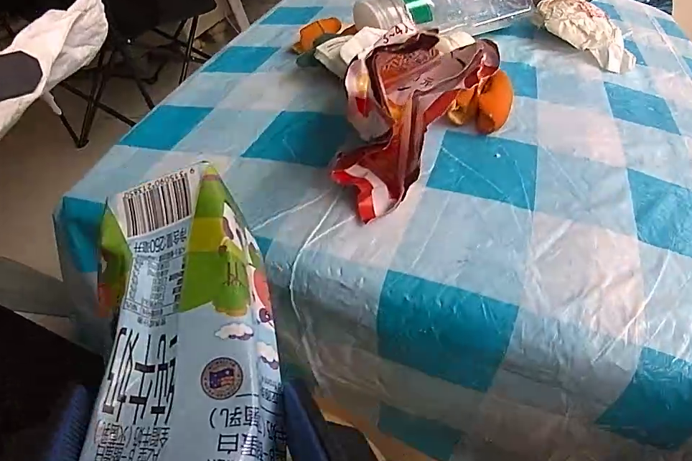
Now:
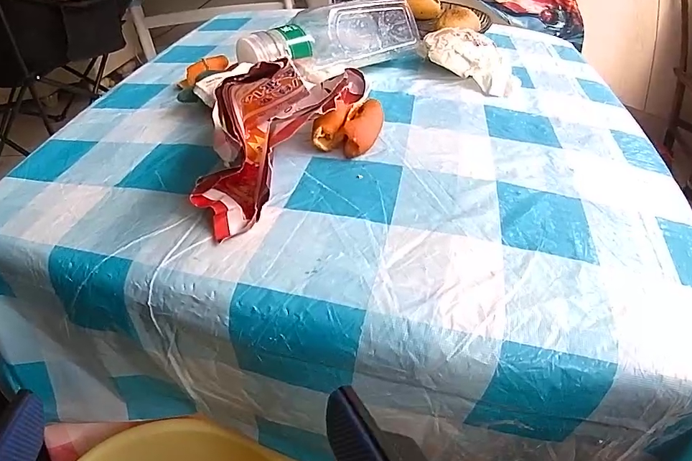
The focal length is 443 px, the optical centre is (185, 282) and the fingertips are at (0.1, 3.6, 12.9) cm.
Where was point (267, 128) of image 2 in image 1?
[406, 101]
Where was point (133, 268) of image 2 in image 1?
[273, 248]
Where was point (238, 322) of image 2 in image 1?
[388, 311]
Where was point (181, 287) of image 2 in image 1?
[328, 271]
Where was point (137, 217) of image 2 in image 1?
[271, 191]
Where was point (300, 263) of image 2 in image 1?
[450, 251]
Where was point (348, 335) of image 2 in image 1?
[501, 332]
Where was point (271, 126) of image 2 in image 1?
[414, 99]
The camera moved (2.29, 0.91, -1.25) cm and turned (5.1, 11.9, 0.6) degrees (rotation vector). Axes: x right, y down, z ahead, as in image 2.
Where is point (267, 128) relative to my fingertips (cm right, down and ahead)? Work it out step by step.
Match in image 1: (406, 101)
Lens distortion: too large to triangulate
Depth by eye ≈ 19.6 cm
Right of the camera ≈ 3.8 cm
Down from the camera ≈ -7.2 cm
From the fingertips = (right, down, depth) - fingertips = (3.8, -7.2, 19.6) - (0.1, 3.6, 12.9) = (3.7, -10.8, 6.7) cm
Would the fingertips close on that exact spot? no
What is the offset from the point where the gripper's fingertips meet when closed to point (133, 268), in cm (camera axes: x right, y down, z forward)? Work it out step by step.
Match in image 1: (273, 248)
Lens distortion: small
Without the rotation = (273, 248) rotated by (-5.1, -11.9, -0.6) degrees = (180, 287)
Disparity in x = 180 - 133 = 47 px
Pixels from centre = 180 - 185 = -5 px
Depth = (focal length × move right - pixels from centre × move ahead) / disparity = (443 × 2.29 - (-5) × (-1.25)) / 47 = (1014.47 - 6.25) / 47 = 1008.22 / 47 = 21.5 cm
Right of the camera = (x - centre x) × depth / focal length = (133 - 185) × 21.5 / 443 = -2.5 cm
Down from the camera = (y - centre y) × depth / focal length = (268 - 282) × 21.5 / 443 = -0.7 cm
From the fingertips = (right, down, depth) - fingertips = (-2.5, -0.7, 21.5) - (0.1, 3.6, 12.9) = (-2.6, -4.3, 8.6) cm
Would the fingertips close on that exact spot? no
